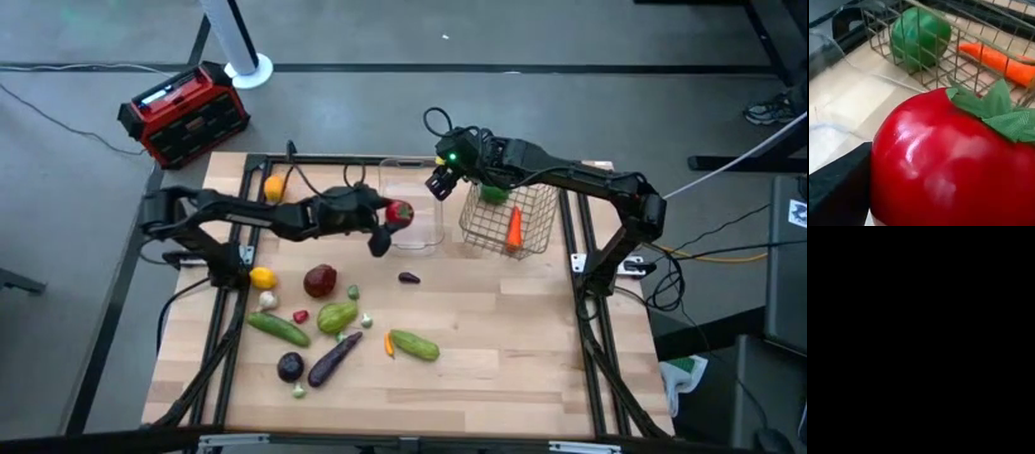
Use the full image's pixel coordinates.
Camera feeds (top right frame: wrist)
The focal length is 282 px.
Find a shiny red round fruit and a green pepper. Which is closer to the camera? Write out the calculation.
Shiny red round fruit: at (959, 174), depth ≈ 7.9 cm
Green pepper: at (920, 36), depth ≈ 37.0 cm
Comparison: 7.9 < 37.0
Closer: shiny red round fruit
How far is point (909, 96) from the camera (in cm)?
36.7
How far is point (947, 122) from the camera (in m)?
0.09
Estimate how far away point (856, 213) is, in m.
0.08
